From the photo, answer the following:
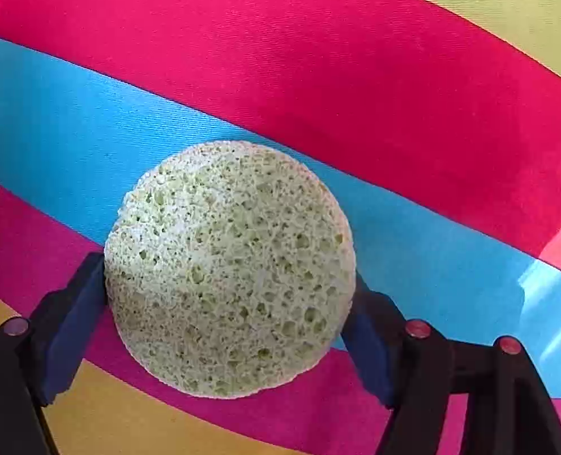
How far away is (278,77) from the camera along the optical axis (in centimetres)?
11.2

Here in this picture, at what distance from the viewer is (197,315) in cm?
9.2

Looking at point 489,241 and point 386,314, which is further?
point 489,241

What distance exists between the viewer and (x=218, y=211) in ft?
0.31

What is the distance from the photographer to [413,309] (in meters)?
0.13

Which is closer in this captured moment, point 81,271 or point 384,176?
point 81,271

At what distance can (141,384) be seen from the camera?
4.49 inches

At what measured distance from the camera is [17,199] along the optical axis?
0.12 metres

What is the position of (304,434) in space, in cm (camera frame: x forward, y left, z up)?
(12.1, -1.3, -8.2)

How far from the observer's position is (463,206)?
0.12 m

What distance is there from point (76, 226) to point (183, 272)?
0.06 meters

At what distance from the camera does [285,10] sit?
104 millimetres

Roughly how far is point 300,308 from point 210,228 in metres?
0.03

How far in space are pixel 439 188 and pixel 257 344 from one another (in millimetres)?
82

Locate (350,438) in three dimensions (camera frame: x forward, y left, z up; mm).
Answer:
(124, -32, -87)

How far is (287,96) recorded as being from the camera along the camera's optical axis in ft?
0.37

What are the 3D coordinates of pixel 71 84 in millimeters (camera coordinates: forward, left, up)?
(114, 83, 56)

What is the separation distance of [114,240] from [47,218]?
1.82 inches

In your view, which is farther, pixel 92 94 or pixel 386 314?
pixel 92 94

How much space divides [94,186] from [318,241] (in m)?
0.09

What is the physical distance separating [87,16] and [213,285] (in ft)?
0.39
